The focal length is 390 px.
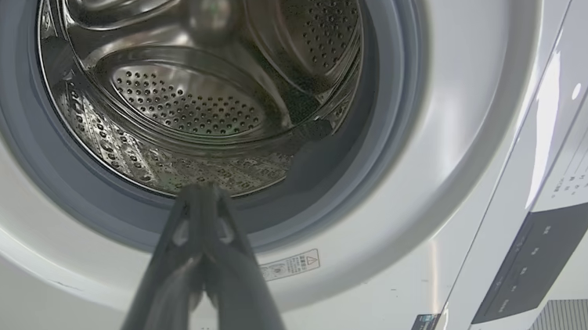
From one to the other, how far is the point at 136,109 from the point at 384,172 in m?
0.514

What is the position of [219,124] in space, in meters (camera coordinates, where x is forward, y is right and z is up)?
(0.743, -0.144, 0.078)

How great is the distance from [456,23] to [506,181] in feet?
0.464

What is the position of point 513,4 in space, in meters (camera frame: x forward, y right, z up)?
(0.289, 0.143, 0.107)

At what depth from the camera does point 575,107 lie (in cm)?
33.0

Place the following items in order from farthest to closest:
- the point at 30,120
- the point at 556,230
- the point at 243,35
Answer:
the point at 243,35 > the point at 556,230 > the point at 30,120

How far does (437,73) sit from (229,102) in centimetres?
46.5

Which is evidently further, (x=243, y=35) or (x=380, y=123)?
(x=243, y=35)

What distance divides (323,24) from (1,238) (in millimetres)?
552

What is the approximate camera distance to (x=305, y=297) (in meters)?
0.417

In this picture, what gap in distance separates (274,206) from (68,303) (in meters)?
0.249

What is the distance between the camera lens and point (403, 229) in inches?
15.32

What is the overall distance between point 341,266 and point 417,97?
184 millimetres

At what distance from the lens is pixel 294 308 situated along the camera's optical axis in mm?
416

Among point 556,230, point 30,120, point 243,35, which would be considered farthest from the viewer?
point 243,35

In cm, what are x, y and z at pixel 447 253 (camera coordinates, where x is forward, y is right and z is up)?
(39.5, 14.0, -8.3)

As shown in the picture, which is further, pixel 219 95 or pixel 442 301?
pixel 219 95

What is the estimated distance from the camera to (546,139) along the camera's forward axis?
1.120ft

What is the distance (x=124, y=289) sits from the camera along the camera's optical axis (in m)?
0.401

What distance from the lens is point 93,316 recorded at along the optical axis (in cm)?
39.4

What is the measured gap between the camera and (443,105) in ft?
1.081

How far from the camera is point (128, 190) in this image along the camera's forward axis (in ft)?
1.337

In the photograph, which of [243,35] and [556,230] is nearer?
[556,230]
